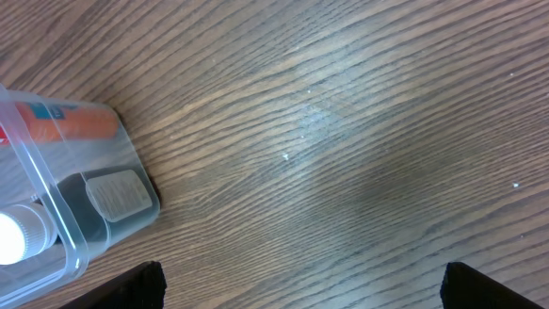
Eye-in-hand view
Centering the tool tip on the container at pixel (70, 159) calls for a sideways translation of 150 millimetres to the left.
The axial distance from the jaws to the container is 109 millimetres.
